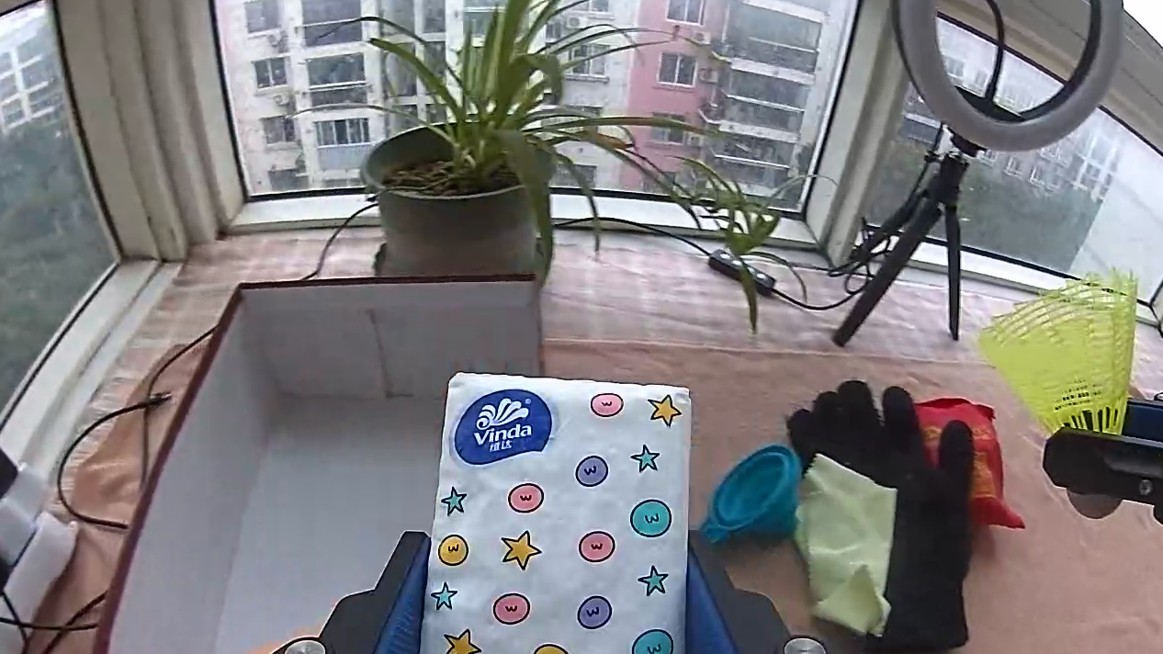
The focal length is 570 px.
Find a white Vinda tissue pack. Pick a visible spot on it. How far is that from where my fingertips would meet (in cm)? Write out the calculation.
Where the fingertips would meet: at (554, 545), depth ≈ 13.1 cm
White Vinda tissue pack: at (562, 551), depth ≈ 10.6 cm
Forward = object depth − fingertip depth = 10.6 − 13.1 = -2.5 cm
Right of the fingertips ≈ 0.2 cm
Down from the fingertips ≈ -0.5 cm
Straight-line distance = √(forward² + right² + down²) = √((-2.5)² + 0.2² + (-0.5)²) = 2.6 cm
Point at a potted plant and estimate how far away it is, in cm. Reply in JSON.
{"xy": [466, 202], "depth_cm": 37.1}
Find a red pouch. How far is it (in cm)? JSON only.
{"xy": [986, 468], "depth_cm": 31.9}
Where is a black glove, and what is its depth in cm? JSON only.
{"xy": [907, 505], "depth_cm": 31.2}
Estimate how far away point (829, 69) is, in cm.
46.3
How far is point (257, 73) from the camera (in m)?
0.45
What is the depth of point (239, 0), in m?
0.39
